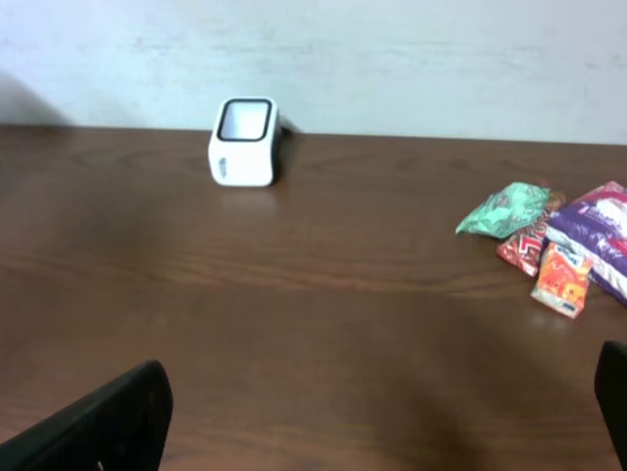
what's the camera-frame offset from the orange packet near [559, 292] to the teal packet near [510, 211] (left/right, up/down, forward/back)? Give it in metres. left 0.027 metres / up 0.088 metres / forward 0.075 metres
Is the teal packet near [510, 211] narrow enough for gripper fingers that max out at 0.03 metres? Return a boolean. false
Would a finger opening of 0.09 metres be too small for the orange packet near [559, 292]? Return a boolean. false
